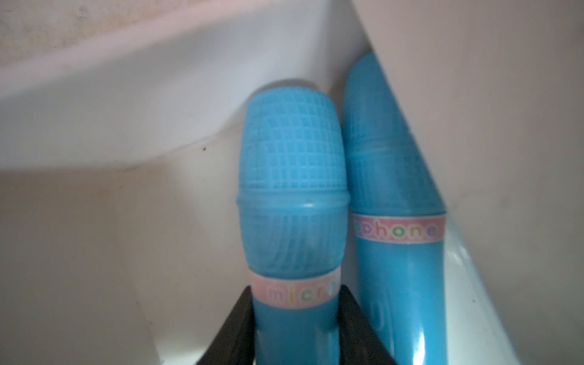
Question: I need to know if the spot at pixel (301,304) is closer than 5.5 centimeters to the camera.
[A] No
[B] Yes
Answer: A

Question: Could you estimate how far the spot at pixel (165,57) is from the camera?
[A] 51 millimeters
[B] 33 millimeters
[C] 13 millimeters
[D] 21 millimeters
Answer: A

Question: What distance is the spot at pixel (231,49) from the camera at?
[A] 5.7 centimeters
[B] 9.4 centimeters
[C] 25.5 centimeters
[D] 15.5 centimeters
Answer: A

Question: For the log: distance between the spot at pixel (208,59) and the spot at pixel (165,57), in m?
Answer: 0.011 meters

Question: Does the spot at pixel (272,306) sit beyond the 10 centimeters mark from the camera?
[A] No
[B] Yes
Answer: A

